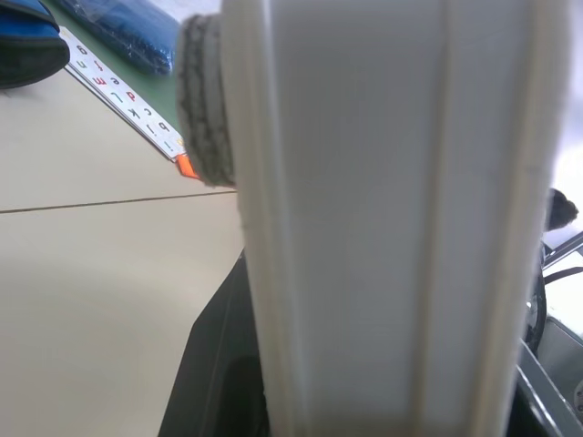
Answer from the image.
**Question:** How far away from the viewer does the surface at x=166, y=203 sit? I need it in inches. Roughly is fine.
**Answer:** 14in

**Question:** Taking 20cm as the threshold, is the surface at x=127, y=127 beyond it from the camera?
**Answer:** yep

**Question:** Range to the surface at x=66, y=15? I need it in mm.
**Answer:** 446mm

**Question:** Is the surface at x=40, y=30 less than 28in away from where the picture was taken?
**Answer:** yep

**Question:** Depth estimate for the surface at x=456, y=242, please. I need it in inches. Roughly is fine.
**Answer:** 2in

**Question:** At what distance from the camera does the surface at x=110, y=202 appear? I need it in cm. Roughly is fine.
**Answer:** 30cm

